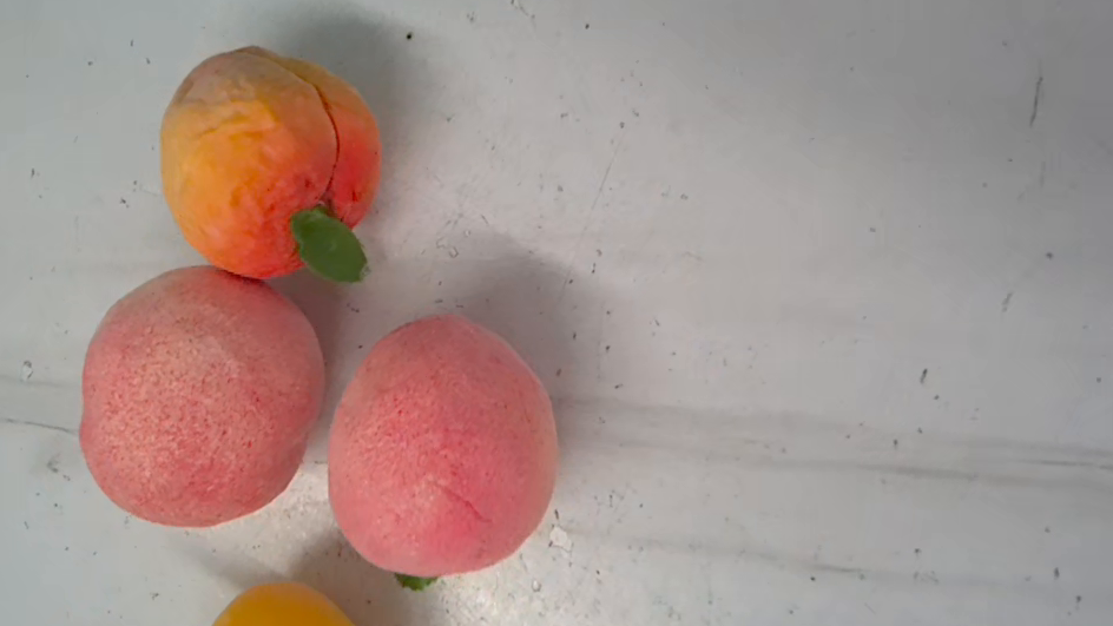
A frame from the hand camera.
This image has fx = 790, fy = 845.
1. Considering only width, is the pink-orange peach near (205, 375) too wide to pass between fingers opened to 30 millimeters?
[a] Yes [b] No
a
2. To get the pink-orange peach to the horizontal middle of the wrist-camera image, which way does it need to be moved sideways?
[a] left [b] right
b
